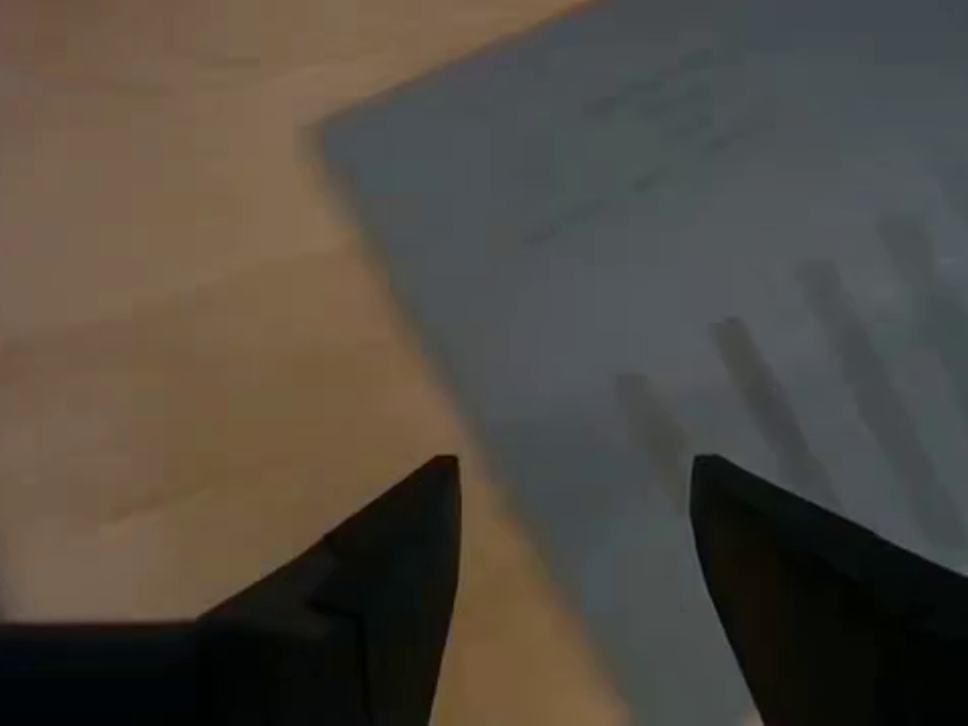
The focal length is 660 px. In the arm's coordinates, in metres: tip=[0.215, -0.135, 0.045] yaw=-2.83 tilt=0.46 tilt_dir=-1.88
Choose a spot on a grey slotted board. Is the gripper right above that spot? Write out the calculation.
Grey slotted board: pixel (763, 224)
Where the gripper would land: (497, 448)
Error right in the image ≈ 0.080 m
Error up in the image ≈ 0.062 m
Image right, in the arm's axes = (cos(yaw), sin(yaw)) = (cos(-2.83), sin(-2.83)) = (-0.952, -0.307)
Image up, in the arm's axes = (-sin(yaw), cos(yaw)) = (0.307, -0.952)
Move = error right * image right + error up * image up = 0.080 * (-0.952, -0.307) + 0.062 * (0.307, -0.952) = (-0.057, -0.084) m
New position = tip + move = (0.215, -0.135) + (-0.057, -0.084) = (0.158, -0.219) m
Distance to move = sqrt((-0.057)^2 + (-0.084)^2) = 0.102 m
Lined up (within 0.02 m)? 0.102 >= 0.02, so no
